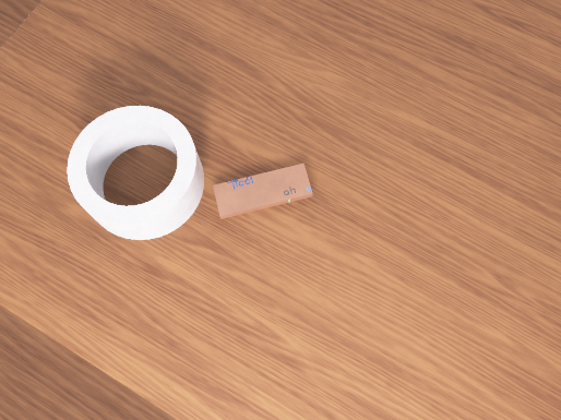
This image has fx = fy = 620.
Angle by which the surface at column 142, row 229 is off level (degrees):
90°
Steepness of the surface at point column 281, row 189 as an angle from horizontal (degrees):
0°
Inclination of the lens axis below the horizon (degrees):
72°
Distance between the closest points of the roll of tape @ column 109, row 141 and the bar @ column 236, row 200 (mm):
9 mm
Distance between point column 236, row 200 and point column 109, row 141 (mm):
121 mm
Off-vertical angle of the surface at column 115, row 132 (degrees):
1°
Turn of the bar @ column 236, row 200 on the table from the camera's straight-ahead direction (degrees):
81°
